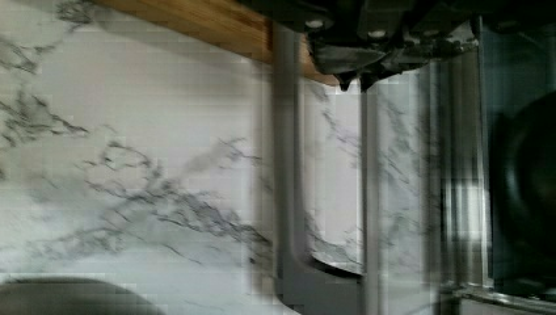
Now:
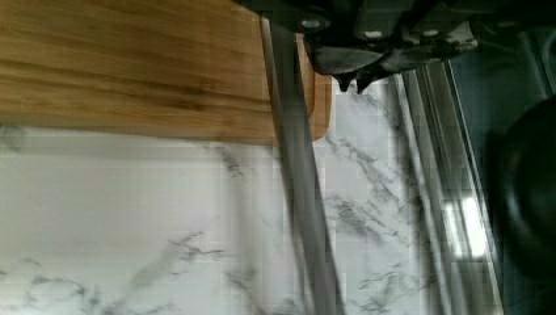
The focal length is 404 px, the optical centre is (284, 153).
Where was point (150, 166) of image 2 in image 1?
[212, 71]
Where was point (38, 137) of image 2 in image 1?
[126, 23]
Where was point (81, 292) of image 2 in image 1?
[147, 163]
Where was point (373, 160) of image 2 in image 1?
[400, 113]
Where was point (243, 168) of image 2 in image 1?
hidden
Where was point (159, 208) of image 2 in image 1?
[215, 109]
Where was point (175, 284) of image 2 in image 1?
[220, 176]
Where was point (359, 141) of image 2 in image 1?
[389, 93]
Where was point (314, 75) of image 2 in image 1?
hidden
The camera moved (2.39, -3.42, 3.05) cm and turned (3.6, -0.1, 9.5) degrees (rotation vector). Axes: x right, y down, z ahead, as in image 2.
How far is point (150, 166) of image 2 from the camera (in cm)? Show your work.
Match in image 1: (212, 71)
Lens distortion: small
Without the rotation = (212, 71) rotated by (-3.6, 0.1, -9.5) degrees = (203, 110)
Disparity in y = 110 - 166 = -56 px
Pixels from centre = 110 - 153 = -43 px
Depth = (focal length · move down - pixels from centre · move ahead) / disparity = (404 · (-3.42) - (-43) · 3.05) / (-56) = (-1381.68 - (-131.15)) / (-56) = -1250.53 / (-56) = 22.3 cm
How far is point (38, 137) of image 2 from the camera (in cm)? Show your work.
Match in image 1: (126, 23)
Lens distortion: small
Without the rotation = (126, 23) rotated by (-3.6, 0.1, -9.5) degrees = (112, 78)
Disparity in x = 112 - 38 = 74 px
Pixels from centre = 112 - 284 = -172 px
Depth = (focal length · move right - pixels from centre · move ahead) / disparity = (404 · 2.39 - (-172) · 3.05) / 74 = (965.56 - (-524.6)) / 74 = 1490.16 / 74 = 20.1 cm
